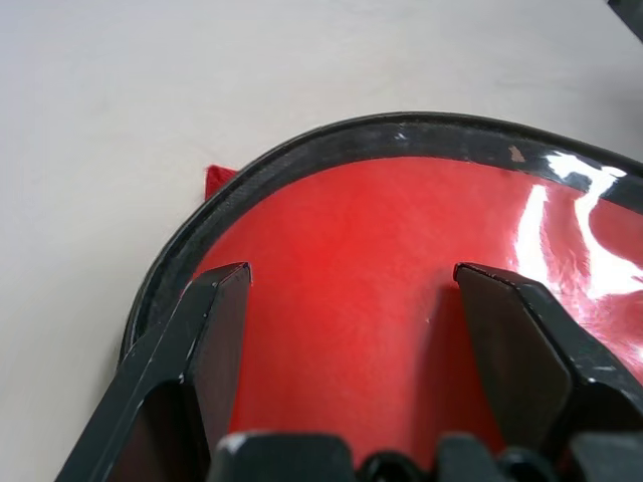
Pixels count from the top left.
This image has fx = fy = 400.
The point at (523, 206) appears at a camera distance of 5.2 inches.
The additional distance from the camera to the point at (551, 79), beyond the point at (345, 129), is 3.1 inches.
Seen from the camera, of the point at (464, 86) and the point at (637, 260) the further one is the point at (464, 86).
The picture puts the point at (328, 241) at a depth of 4.6 inches.
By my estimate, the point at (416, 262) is 4.6 inches from the camera.
